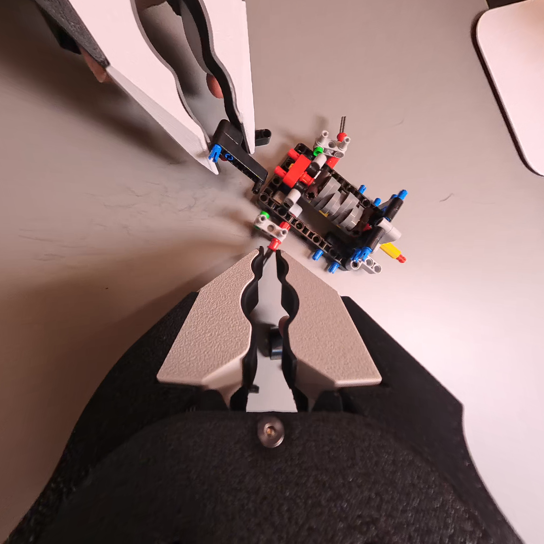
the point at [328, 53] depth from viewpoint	190mm
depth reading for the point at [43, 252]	147mm
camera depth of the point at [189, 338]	76mm
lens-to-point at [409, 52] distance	204mm
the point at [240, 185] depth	171mm
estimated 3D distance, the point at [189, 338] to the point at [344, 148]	164mm
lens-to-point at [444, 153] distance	203mm
